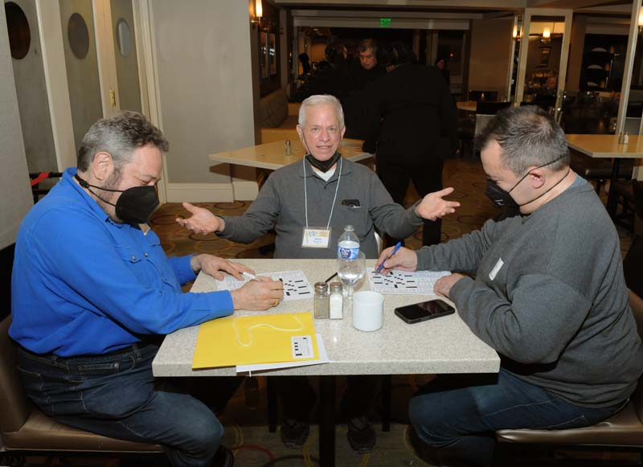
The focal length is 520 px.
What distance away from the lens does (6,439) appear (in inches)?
64.2

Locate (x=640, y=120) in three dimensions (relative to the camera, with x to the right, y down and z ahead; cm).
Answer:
(408, -144, 662)

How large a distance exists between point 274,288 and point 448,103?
289 cm

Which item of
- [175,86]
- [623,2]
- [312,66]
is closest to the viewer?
[175,86]

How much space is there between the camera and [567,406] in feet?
5.27

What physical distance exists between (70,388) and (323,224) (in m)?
1.33

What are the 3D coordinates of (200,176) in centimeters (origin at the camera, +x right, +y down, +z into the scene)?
(-148, -70, 636)

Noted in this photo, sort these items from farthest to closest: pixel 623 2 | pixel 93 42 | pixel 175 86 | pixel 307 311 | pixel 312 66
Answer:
pixel 312 66 > pixel 623 2 > pixel 175 86 > pixel 93 42 > pixel 307 311

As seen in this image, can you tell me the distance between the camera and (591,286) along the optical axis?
1.46 m

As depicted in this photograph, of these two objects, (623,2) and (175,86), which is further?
(623,2)

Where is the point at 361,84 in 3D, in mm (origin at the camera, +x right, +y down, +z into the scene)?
(359, -1341, 4676)

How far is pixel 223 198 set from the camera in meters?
6.43

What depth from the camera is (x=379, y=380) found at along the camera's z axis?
2.30 metres

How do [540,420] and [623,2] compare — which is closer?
[540,420]

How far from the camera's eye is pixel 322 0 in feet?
31.1

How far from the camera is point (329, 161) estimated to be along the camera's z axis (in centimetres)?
255

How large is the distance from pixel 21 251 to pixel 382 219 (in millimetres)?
1565

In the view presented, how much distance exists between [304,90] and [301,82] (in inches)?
85.0

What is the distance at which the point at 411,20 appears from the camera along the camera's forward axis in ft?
40.4

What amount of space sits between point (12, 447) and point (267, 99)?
6.25m

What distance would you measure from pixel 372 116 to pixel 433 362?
116 inches

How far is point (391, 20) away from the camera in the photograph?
12273 millimetres

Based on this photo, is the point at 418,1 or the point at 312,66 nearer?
the point at 418,1
